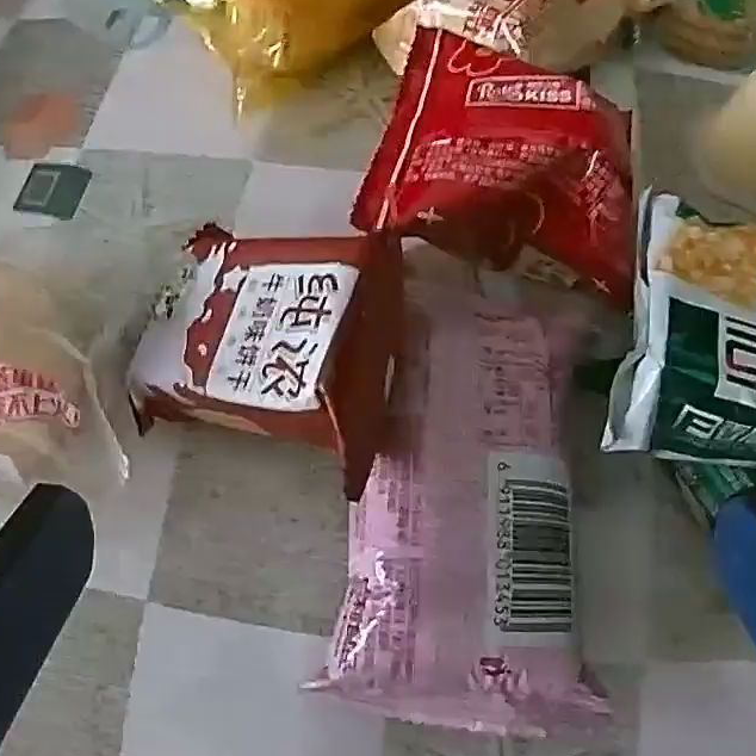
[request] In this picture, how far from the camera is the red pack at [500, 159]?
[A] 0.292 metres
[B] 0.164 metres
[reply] B
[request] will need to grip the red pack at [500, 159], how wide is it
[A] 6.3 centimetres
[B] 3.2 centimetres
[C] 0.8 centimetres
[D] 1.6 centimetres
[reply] A
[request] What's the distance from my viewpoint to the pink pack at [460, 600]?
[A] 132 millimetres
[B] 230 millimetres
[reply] A
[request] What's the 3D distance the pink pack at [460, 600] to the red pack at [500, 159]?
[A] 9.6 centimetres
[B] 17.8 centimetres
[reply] A
